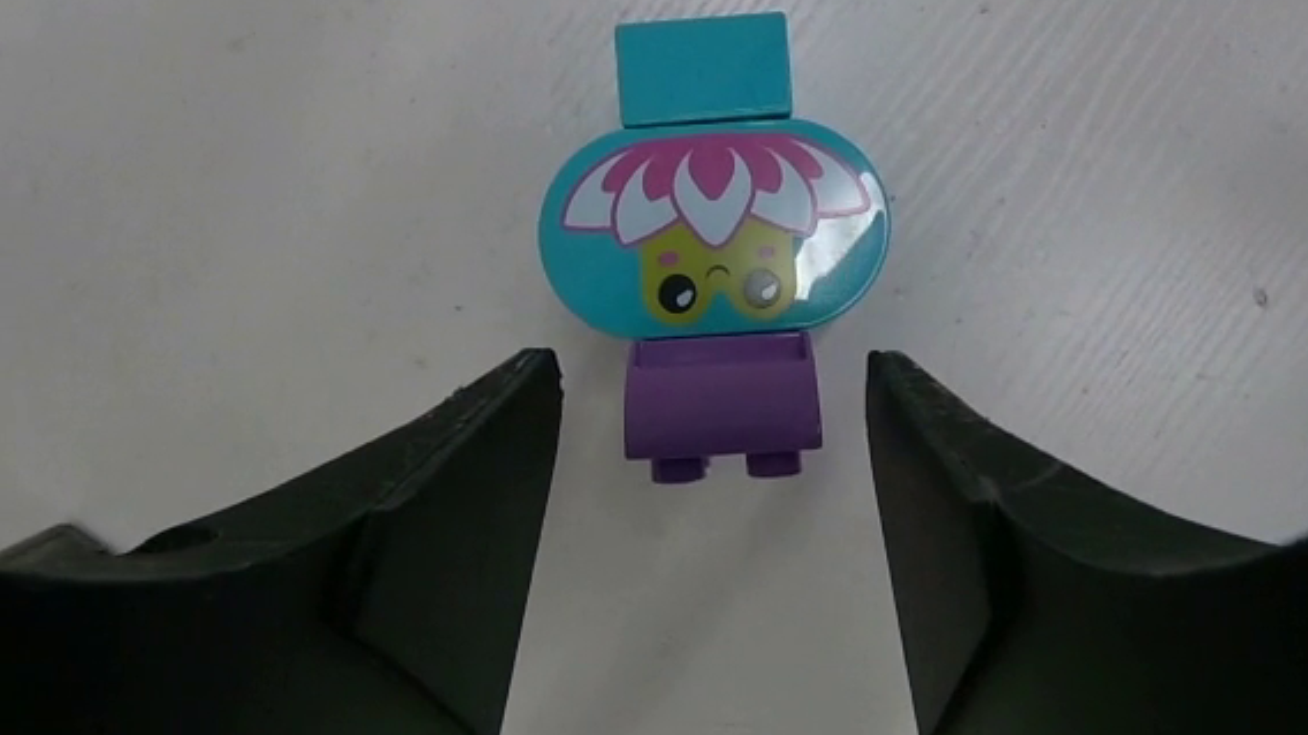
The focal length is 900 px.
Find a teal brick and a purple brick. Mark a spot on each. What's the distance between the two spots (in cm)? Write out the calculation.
Teal brick: pixel (703, 70), depth ~ 16.4 cm
Purple brick: pixel (721, 408), depth ~ 14.6 cm
Gap in the image plane ~ 5.9 cm
Depth gap = 16.4 - 14.6 = 1.8 cm
Straight-line distance = sqrt(gap in the image plane**2 + depth gap**2) = sqrt(5.9**2 + 1.8**2) = 6.2 cm
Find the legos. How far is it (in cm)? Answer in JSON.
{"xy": [717, 231], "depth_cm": 16.0}
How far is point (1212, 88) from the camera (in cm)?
19.6
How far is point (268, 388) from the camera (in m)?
0.203
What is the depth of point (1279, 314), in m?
0.202
